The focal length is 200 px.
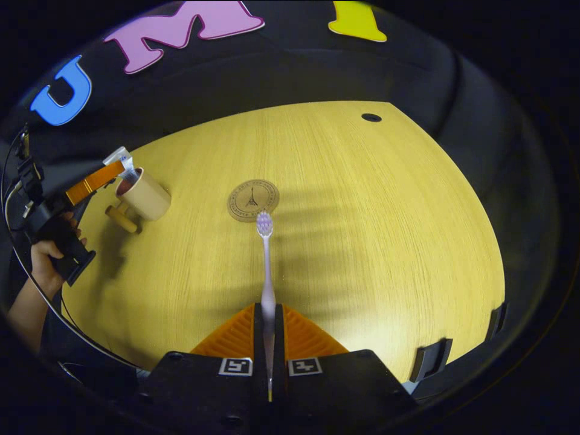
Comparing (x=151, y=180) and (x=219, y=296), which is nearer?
(x=219, y=296)

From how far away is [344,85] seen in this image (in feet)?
1.390

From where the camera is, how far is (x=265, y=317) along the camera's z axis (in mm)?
127

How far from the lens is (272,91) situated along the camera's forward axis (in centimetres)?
43.8

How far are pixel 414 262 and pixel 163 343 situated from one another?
40.2cm

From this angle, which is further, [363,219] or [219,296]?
[363,219]

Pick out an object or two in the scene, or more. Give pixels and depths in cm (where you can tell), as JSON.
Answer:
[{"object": "toothbrush", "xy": [266, 266]}, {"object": "cup", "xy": [144, 197], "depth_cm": 27.4}, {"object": "round brown coaster", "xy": [252, 200], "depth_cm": 31.7}, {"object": "yellow wooden desktop", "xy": [356, 229], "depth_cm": 26.8}]

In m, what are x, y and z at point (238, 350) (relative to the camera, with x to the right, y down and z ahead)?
(-0.024, 0.078, 0.076)

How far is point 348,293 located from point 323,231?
103 mm

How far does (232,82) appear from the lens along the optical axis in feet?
1.241

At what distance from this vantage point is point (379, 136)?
38.0cm

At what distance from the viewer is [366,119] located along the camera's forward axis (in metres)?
0.426

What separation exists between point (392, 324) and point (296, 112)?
1.885 ft

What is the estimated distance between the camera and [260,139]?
41.9 centimetres

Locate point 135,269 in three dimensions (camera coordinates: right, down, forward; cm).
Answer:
(-28.8, 11.2, 26.9)

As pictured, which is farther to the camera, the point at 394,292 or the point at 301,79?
the point at 301,79

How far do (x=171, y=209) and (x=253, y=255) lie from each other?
0.211 m

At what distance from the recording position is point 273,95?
455mm
